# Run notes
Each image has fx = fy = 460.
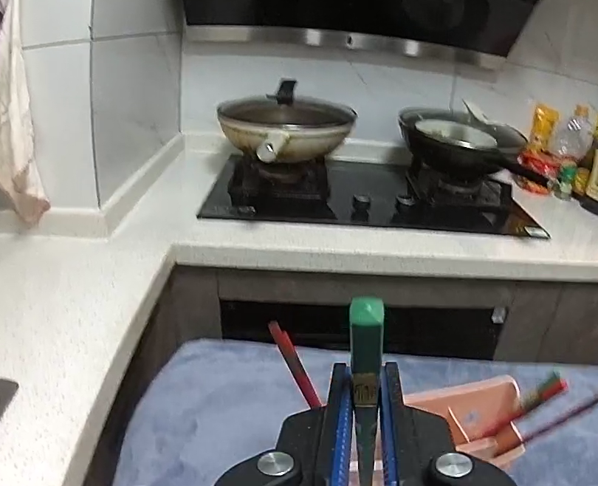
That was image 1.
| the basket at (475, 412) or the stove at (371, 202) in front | The basket. |
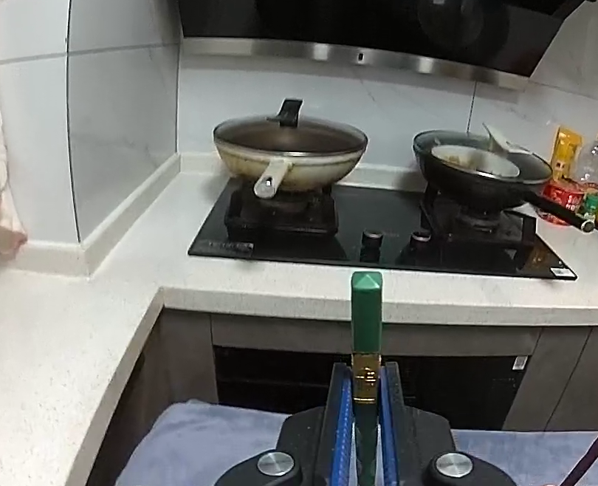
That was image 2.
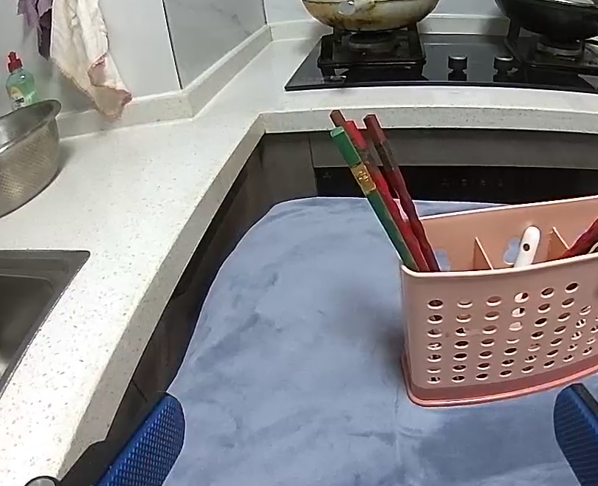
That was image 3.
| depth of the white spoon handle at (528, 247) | 307 mm. |
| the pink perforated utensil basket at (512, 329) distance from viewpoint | 284 mm. |
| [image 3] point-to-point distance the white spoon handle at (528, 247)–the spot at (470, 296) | 81 mm. |
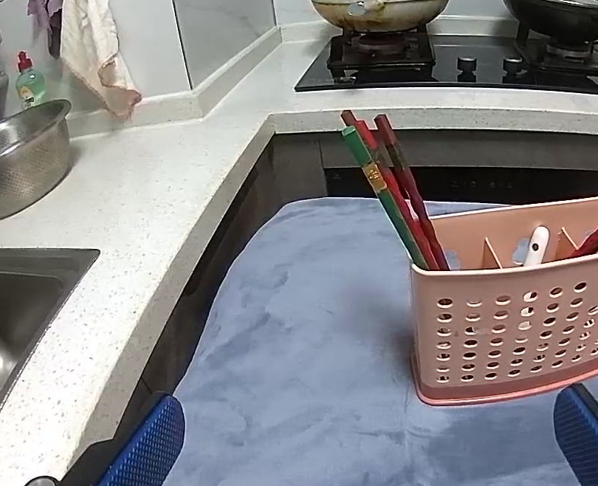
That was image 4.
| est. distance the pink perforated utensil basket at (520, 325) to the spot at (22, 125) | 891 mm. |
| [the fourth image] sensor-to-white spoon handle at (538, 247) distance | 304 mm. |
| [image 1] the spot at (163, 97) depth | 1099 mm. |
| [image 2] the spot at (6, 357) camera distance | 509 mm. |
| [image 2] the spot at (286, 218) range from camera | 933 mm. |
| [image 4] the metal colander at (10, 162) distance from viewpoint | 604 mm. |
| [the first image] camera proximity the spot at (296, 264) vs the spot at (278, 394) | The spot at (278, 394). |
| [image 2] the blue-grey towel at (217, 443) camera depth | 498 mm. |
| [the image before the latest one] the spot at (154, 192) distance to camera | 602 mm. |
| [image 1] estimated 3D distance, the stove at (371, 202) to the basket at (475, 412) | 681 mm. |
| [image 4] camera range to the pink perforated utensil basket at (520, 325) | 283 mm. |
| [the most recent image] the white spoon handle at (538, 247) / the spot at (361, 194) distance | 570 mm. |
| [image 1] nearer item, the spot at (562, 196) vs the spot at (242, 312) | The spot at (242, 312). |
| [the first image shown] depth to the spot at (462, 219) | 956 mm. |
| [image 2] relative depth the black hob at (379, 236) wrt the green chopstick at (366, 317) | 732 mm. |
